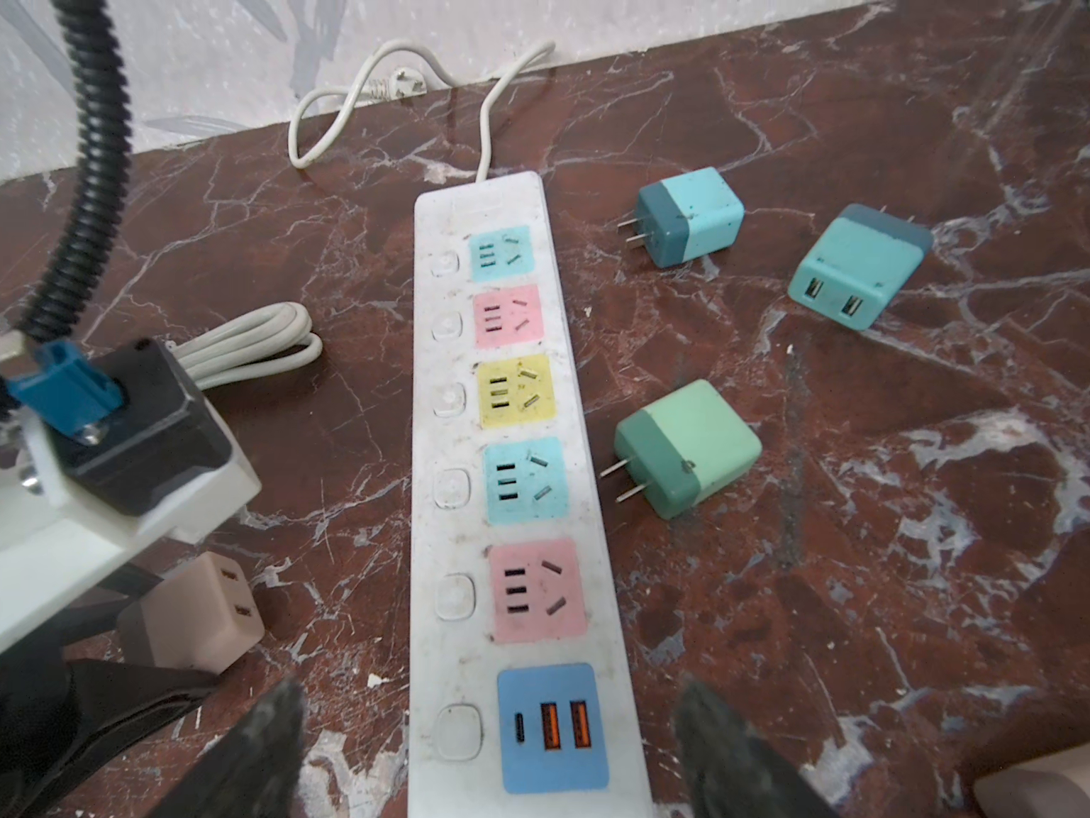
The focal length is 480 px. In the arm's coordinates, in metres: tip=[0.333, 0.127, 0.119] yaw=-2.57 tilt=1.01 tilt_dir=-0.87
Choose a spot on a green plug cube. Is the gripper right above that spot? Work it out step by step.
Green plug cube: at (688, 445)
Spot straight below the gripper: (527, 712)
Error right in the picture ≈ 0.071 m
Error up in the picture ≈ 0.091 m
Picture right, in the arm's axes = (cos(yaw), sin(yaw)) = (cos(-2.57), sin(-2.57)) = (-0.841, -0.541)
Picture up, in the arm's axes = (-sin(yaw), cos(yaw)) = (0.541, -0.841)
Move = error right × picture right + error up × picture up = 0.071 × (-0.841, -0.541) + 0.091 × (0.541, -0.841) = (-0.010, -0.115) m
Goal = tip + move = (0.333, 0.127) + (-0.010, -0.115) = (0.323, 0.012) m
Length of the move = √((-0.010)² + (-0.115)²) = 0.115 m
Lined up (within 0.02 m)? 0.115 ≥ 0.02, so no
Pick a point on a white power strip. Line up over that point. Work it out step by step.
White power strip: at (527, 772)
Spot straight below the gripper: (527, 712)
Error right in the picture ≈ -0.001 m
Error up in the picture ≈ -0.016 m
Picture right, in the arm's axes = (cos(yaw), sin(yaw)) = (cos(-2.57), sin(-2.57)) = (-0.841, -0.541)
Picture up, in the arm's axes = (-sin(yaw), cos(yaw)) = (0.541, -0.841)
Move = error right × picture right + error up × picture up = -0.001 × (-0.841, -0.541) + (-0.016) × (0.541, -0.841) = (-0.008, 0.014) m
Goal = tip + move = (0.333, 0.127) + (-0.008, 0.014) = (0.325, 0.141) m
Length of the move = √((-0.008)² + 0.014²) = 0.016 m
Lined up to begin with (within 0.02 m)? 0.016 < 0.02, so yes
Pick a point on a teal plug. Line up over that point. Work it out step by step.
Teal plug: at (867, 252)
Spot straight below the gripper: (527, 712)
Error right in the picture ≈ 0.171 m
Error up in the picture ≈ 0.175 m
Picture right, in the arm's axes = (cos(yaw), sin(yaw)) = (cos(-2.57), sin(-2.57)) = (-0.841, -0.541)
Picture up, in the arm's axes = (-sin(yaw), cos(yaw)) = (0.541, -0.841)
Move = error right × picture right + error up × picture up = 0.171 × (-0.841, -0.541) + 0.175 × (0.541, -0.841) = (-0.049, -0.240) m
Goal = tip + move = (0.333, 0.127) + (-0.049, -0.240) = (0.284, -0.113) m
Length of the move = √((-0.049)² + (-0.240)²) = 0.245 m
Lined up to begin with (within 0.02 m)? 0.245 ≥ 0.02, so no
